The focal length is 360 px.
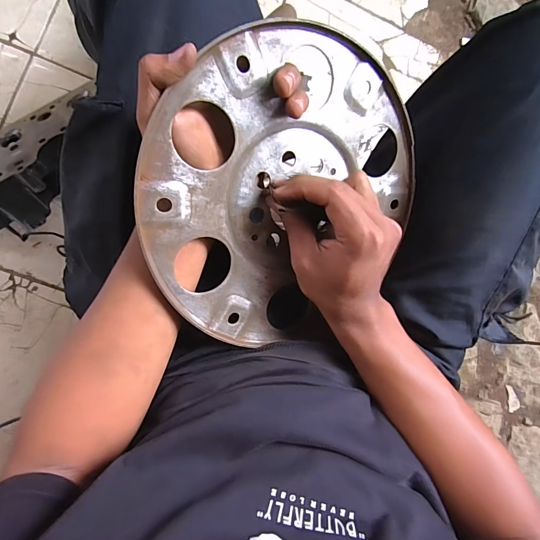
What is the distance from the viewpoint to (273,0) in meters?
0.768

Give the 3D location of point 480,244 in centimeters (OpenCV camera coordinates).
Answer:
(19.2, -2.3, 32.5)

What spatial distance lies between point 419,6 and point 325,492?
3.292 ft

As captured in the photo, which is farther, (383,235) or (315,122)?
(315,122)

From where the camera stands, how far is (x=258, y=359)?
0.317 metres

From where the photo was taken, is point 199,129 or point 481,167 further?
point 481,167

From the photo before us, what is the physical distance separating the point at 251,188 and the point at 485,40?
25.1cm

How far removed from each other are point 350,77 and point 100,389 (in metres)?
0.322

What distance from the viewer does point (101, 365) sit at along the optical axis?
271 mm

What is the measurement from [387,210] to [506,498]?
27.4 cm

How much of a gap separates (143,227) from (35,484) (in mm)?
193

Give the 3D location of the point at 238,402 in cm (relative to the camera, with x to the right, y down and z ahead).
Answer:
(-2.4, 10.2, 27.4)

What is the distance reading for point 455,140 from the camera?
0.335 meters

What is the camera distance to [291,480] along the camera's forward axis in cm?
25.5

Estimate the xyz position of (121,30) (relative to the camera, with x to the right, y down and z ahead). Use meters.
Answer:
(-0.115, -0.185, 0.276)

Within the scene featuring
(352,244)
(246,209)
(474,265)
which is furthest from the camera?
(474,265)

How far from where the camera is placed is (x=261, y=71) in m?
0.264

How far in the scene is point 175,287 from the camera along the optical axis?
0.284 m

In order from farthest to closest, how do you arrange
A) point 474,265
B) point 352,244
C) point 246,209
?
point 474,265
point 246,209
point 352,244

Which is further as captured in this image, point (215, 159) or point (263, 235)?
point (263, 235)

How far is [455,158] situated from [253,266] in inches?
8.47

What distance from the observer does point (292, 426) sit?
0.273 meters

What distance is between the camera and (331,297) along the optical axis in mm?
292
